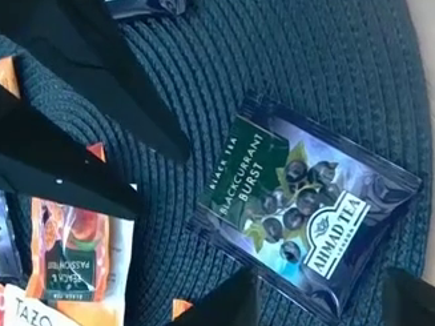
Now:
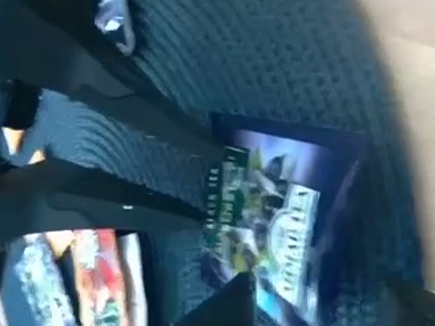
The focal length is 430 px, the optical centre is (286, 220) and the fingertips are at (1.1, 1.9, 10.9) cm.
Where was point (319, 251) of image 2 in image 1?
[358, 246]
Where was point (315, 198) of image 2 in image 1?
[365, 209]
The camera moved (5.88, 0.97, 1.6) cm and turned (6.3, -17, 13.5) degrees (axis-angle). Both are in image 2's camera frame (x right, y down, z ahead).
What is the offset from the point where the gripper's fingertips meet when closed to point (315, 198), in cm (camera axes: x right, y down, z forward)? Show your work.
Same point in image 1: (365, 209)
Lens distortion: small
Corrected for the turn = (365, 209) rotated by (-6.3, 17, -13.5) degrees = (508, 221)
Shift in x = 508 - 315 = 193 px
Pixels from centre = 508 - 286 = 222 px
Depth = (focal length * move right - pixels from centre * move ahead) / shift = (430 * 5.88 - 222 * 1.6) / 193 = (2528.4 - 355.2) / 193 = 2173.2 / 193 = 11.3 cm
Right of the camera = (x - centre x) * depth / focal length = (315 - 286) * 11.3 / 430 = 0.8 cm
Down from the camera = (y - centre y) * depth / focal length = (198 - 220) * 11.3 / 430 = -0.6 cm
From the fingertips = (right, down, depth) - fingertips = (0.8, -0.6, 11.3) - (1.1, 1.9, 10.9) = (-0.3, -2.5, 0.4) cm
Between the fingers? no
